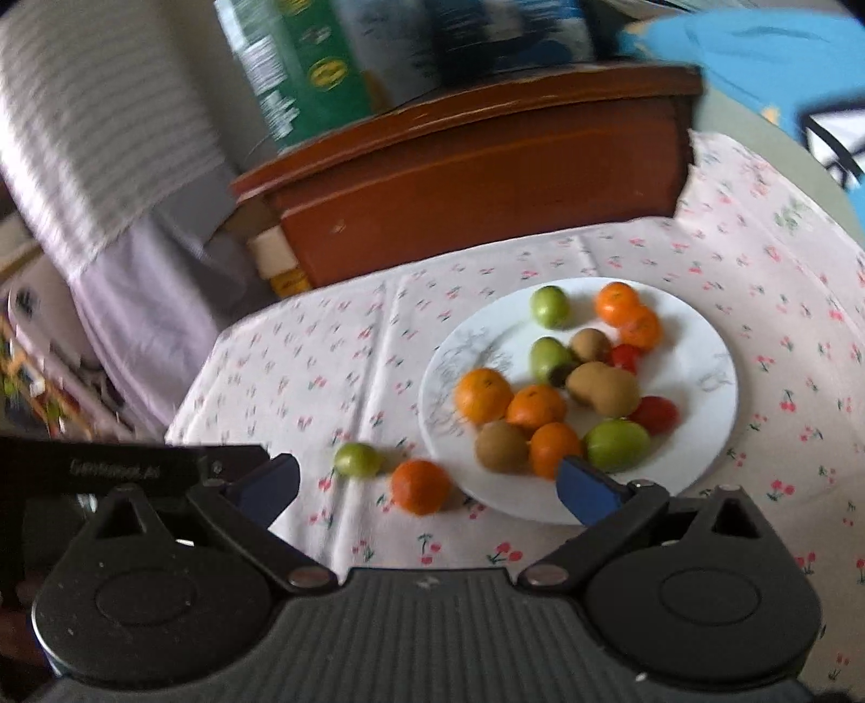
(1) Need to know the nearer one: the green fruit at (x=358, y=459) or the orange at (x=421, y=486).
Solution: orange
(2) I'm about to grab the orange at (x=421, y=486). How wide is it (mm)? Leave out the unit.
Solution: 32
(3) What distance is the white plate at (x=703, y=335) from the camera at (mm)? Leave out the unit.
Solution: 223
